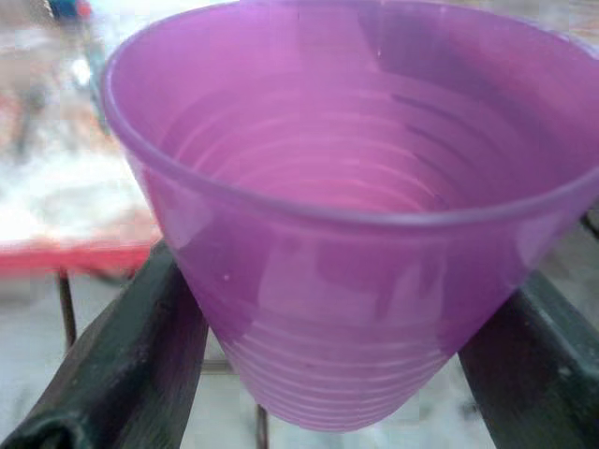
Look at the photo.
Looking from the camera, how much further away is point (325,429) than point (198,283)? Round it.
3 centimeters
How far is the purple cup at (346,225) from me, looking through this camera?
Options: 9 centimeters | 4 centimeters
4 centimeters
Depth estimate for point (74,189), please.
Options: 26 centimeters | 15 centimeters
26 centimeters
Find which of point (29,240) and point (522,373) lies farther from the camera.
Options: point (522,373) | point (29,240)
point (29,240)
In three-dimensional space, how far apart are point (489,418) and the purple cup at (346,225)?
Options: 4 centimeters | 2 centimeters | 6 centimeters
6 centimeters
